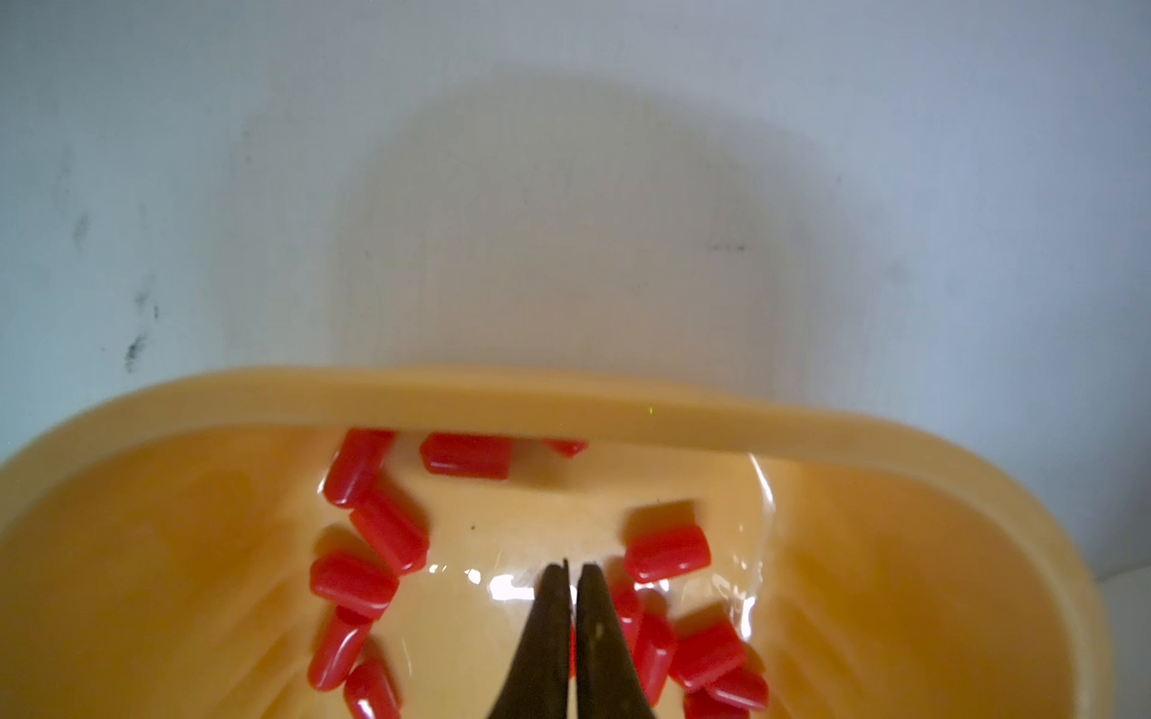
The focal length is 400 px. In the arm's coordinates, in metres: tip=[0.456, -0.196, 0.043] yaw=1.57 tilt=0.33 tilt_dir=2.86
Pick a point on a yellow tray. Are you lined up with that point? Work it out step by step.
Yellow tray: at (189, 625)
Going straight down, the gripper lands at: (567, 526)
Gap right in the picture ≈ -0.084 m
Gap up in the picture ≈ -0.002 m
Picture right, in the arm's axes = (cos(yaw), sin(yaw)) = (cos(1.57), sin(1.57)) = (0.001, 1.000)
Picture up, in the arm's axes = (-sin(yaw), cos(yaw)) = (-1.000, 0.001)
Move = gap right * picture right + gap up * picture up = -0.084 * (0.001, 1.000) + (-0.002) * (-1.000, 0.001) = (0.002, -0.084) m
Goal = tip + move = (0.456, -0.196) + (0.002, -0.084) = (0.458, -0.280) m
Distance to move = sqrt(0.002^2 + (-0.084)^2) = 0.084 m
Lined up (within 0.02 m)? 0.084 >= 0.02, so no
